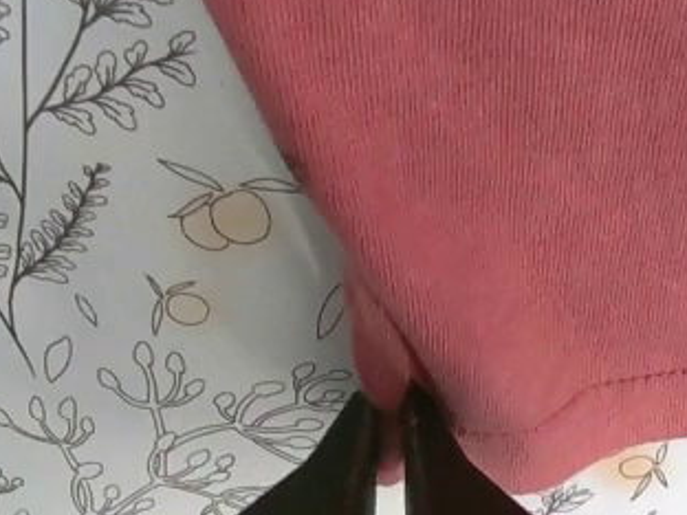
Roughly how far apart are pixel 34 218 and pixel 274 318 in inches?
1.50

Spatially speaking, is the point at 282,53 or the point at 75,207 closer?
the point at 282,53

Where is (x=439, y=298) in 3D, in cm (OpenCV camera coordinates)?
(1.4, 0.6, 12.3)

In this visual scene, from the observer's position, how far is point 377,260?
0.12m

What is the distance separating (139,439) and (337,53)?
0.09 m

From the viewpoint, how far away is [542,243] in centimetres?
12.1

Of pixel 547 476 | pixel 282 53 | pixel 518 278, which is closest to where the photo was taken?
pixel 282 53

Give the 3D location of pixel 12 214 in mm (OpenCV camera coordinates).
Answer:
(-47, -6, 127)

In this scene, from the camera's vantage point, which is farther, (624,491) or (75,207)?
(624,491)

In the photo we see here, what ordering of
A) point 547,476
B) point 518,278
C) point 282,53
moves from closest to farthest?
point 282,53, point 518,278, point 547,476

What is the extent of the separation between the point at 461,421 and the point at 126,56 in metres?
0.08

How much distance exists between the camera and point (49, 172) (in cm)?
12.2

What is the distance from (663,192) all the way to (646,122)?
1.2cm

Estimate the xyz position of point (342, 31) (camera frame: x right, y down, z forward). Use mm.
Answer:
(0, -26, 100)

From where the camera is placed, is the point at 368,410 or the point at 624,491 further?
the point at 624,491

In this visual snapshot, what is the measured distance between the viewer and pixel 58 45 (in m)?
0.11

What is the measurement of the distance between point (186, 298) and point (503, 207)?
0.169 feet

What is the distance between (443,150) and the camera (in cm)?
11.0

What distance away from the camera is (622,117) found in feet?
0.35

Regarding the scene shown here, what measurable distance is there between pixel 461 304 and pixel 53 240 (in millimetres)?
60

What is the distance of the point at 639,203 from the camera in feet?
0.38

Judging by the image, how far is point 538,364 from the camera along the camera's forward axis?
0.14m

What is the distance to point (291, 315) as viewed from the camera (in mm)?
137
